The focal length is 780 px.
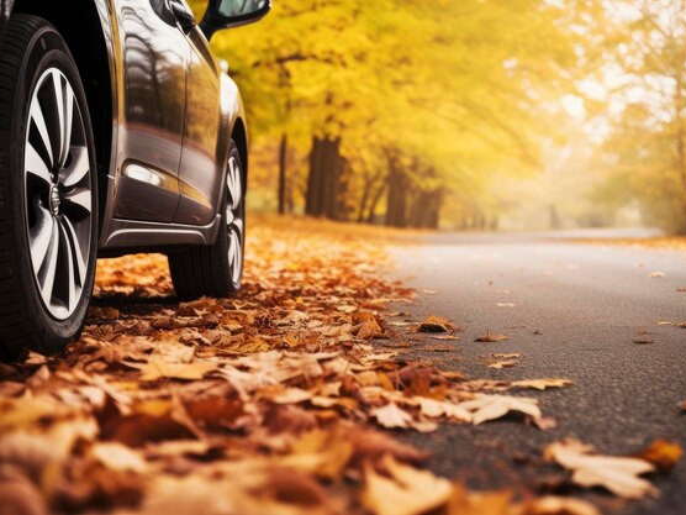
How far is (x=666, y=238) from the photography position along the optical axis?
21.9 m

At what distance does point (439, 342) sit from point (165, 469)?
2.23m

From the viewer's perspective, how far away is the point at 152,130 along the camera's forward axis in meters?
3.41

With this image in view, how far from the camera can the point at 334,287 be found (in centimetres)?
627

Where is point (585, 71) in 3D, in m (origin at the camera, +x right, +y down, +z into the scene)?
(5.96, -4.58, 19.22)

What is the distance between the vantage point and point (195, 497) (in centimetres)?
119

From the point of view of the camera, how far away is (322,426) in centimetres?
196

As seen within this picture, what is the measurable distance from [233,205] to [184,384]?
3.05m

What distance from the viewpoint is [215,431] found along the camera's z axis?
72.8 inches

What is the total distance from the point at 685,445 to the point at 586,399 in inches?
19.5

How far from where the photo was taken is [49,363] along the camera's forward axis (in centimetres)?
244

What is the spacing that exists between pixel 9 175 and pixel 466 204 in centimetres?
5941

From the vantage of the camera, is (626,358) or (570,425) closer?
(570,425)

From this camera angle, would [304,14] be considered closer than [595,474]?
No

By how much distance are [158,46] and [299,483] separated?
2.60 m

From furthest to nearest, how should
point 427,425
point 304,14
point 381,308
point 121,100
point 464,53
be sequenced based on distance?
point 464,53 > point 304,14 > point 381,308 > point 121,100 > point 427,425

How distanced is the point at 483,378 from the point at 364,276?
5.30m

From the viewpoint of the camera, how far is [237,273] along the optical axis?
5.43 metres

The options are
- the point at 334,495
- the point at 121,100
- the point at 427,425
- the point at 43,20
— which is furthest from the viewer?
the point at 121,100

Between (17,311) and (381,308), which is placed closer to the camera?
(17,311)

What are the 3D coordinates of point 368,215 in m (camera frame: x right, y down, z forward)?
(1.50, -2.49, 46.37)

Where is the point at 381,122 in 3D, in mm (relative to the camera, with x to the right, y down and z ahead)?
(1204, -4165, 24229)

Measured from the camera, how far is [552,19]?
17.1 meters
